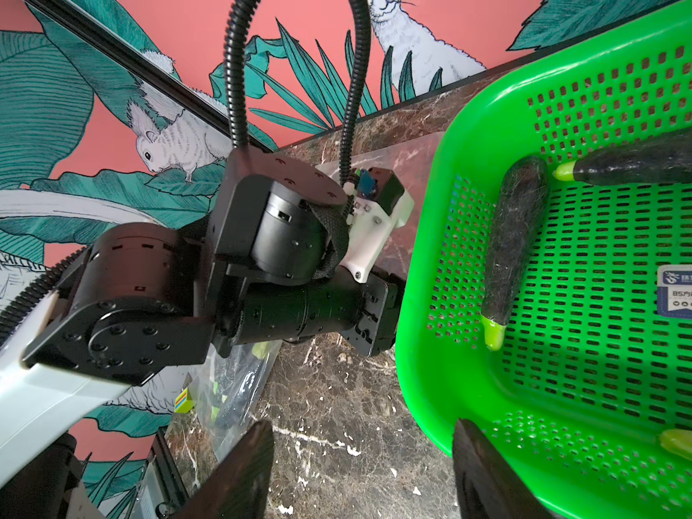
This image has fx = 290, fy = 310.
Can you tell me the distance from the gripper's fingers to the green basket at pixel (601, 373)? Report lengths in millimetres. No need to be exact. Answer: 211
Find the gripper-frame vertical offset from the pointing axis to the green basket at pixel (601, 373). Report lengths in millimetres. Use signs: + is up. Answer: -71
